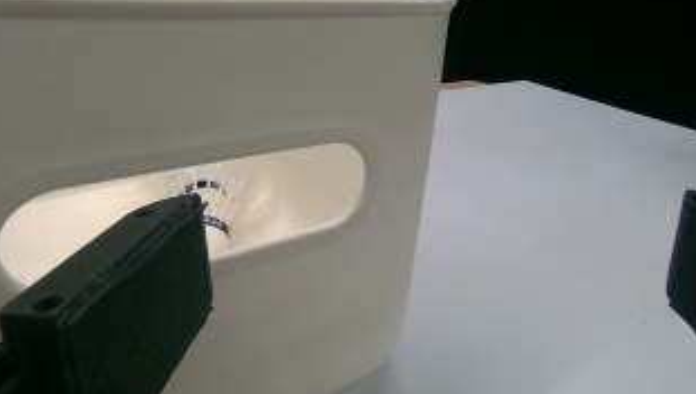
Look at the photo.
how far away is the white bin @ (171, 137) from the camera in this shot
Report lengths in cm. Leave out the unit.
10.6
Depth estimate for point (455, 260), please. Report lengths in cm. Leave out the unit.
28.3
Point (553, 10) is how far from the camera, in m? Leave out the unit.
1.171
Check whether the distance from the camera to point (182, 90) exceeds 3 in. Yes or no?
yes
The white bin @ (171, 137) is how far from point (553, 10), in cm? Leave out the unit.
128.7
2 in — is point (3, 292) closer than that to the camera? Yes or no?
no
